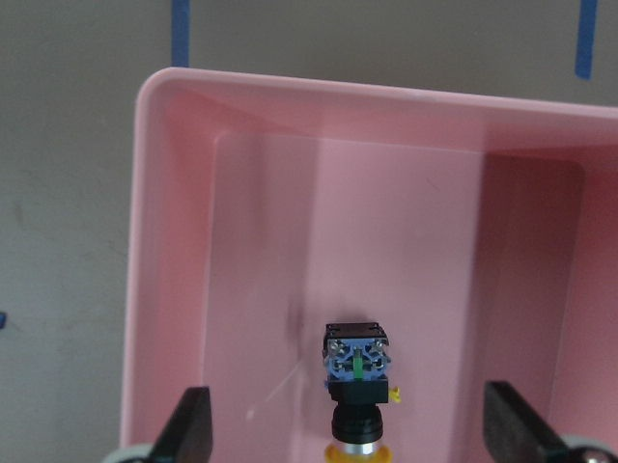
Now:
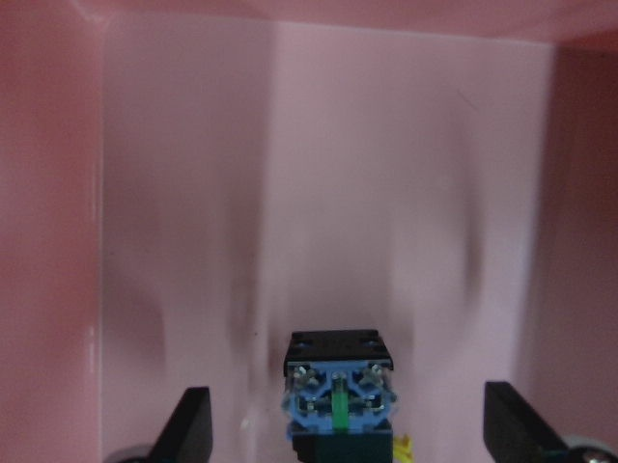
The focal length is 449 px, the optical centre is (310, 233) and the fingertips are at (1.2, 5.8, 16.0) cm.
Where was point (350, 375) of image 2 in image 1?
[363, 347]
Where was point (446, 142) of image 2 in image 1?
[420, 210]
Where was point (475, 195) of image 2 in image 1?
[437, 242]
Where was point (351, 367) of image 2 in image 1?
[364, 342]
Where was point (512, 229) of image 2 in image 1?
[460, 262]
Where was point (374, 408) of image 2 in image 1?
[377, 366]
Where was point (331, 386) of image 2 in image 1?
[353, 353]
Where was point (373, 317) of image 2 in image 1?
[375, 316]
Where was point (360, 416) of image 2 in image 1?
[369, 371]
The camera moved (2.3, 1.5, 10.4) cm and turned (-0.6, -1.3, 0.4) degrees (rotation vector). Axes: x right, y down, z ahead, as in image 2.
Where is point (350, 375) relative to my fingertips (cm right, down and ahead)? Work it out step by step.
Match in image 1: (363, 347)
Lens distortion: small
With the camera's turn undone = (363, 347) rotated by (0.6, 1.3, -0.4) degrees = (374, 342)
Shift in y = 342 - 375 = -33 px
Pixels from centre = 342 - 233 = 109 px
Depth = (focal length * move down - pixels from centre * move ahead) / shift = (449 * 1.5 - 109 * 10.4) / (-33) = (673.5 - 1133.6) / (-33) = -460.1 / (-33) = 13.9 cm
Right of the camera = (x - centre x) * depth / focal length = (350 - 310) * 13.9 / 449 = 1.2 cm
Down from the camera = (y - centre y) * depth / focal length = (375 - 233) * 13.9 / 449 = 4.4 cm
Offset = (right, down, depth) - fingertips = (1.2, 4.4, 13.9) - (1.2, 5.8, 16.0) = (0.0, -1.4, -2.1) cm
Would closing now pinch that exact spot? maybe
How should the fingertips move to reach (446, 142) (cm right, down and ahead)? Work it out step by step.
Match in image 1: (420, 210)
Lens distortion: small
With the camera's turn undone = (420, 210) rotated by (0.6, 1.3, -0.4) degrees = (431, 204)
Shift in y = 204 - 142 = 62 px
Pixels from centre = 204 - 233 = -29 px
Depth = (focal length * move down - pixels from centre * move ahead) / shift = (449 * 1.5 - (-29) * 10.4) / 62 = (673.5 - (-301.6)) / 62 = 975.1 / 62 = 15.7 cm
Right of the camera = (x - centre x) * depth / focal length = (446 - 310) * 15.7 / 449 = 4.8 cm
Down from the camera = (y - centre y) * depth / focal length = (142 - 233) * 15.7 / 449 = -3.2 cm
Offset = (right, down, depth) - fingertips = (4.8, -3.2, 15.7) - (1.2, 5.8, 16.0) = (3.6, -9.0, -0.3) cm
Would closing now pinch that exact spot? no
